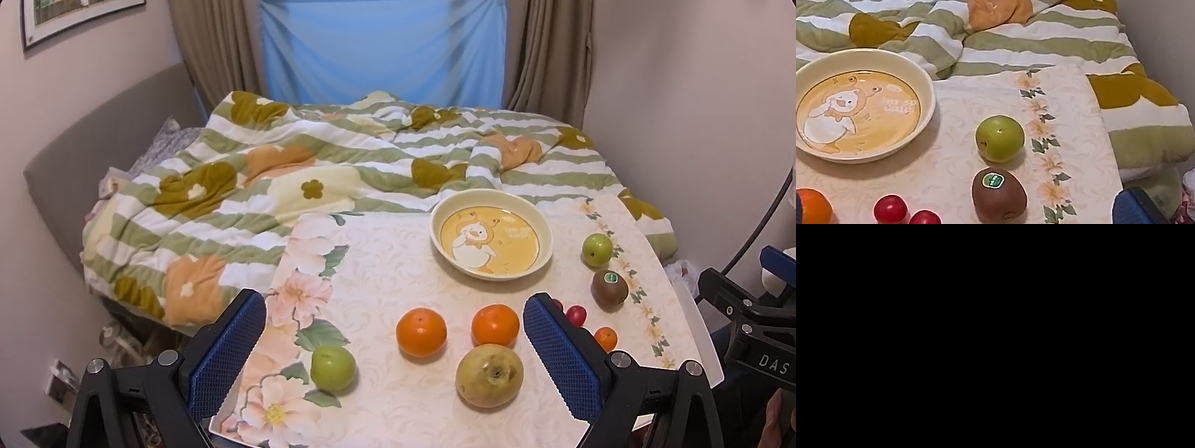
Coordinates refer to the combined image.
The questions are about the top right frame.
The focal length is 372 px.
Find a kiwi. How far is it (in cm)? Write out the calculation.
Location: (998, 196)
Edges: (975, 206), (1023, 186)
Span in pixels = √((1023 − 975)² + (206 − 186)²) = 52 px
Physical span ≈ 5.1 cm
Depth = focal length × physical span ÷ span in pixels = 372 × 5.1 ÷ 52 = 36.5 cm
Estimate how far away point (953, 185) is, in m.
0.399
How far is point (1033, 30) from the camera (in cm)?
101.5
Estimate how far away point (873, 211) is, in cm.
36.5
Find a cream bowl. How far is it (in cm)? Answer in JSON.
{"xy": [857, 112], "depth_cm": 46.7}
